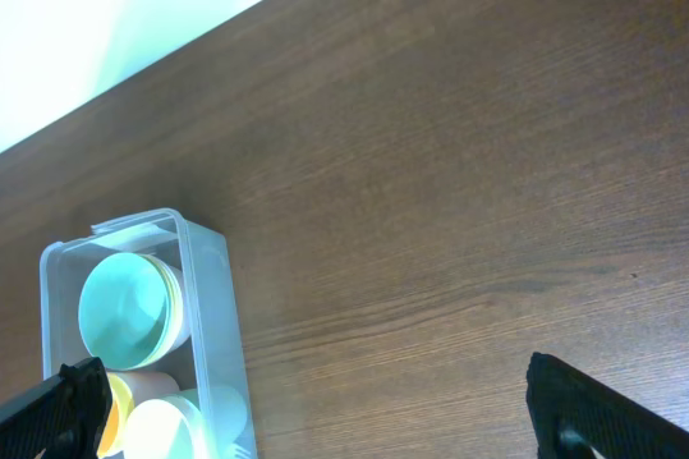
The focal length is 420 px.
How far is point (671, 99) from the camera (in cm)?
34.5
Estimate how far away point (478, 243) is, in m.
0.38
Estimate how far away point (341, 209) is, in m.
0.43
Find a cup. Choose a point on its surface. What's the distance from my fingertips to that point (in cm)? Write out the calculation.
Where the fingertips would meet: at (307, 381), depth: about 9.5 cm
Cup: at (134, 327), depth: about 47.2 cm
Forward = object depth - fingertip depth = 47.2 - 9.5 = 37.7 cm
Right of the fingertips: about -19.8 cm
Down from the fingertips: about 7.9 cm
Distance = sqrt(forward^2 + right^2 + down^2) = sqrt(37.7^2 + (-19.8)^2 + 7.9^2) = 43.3 cm
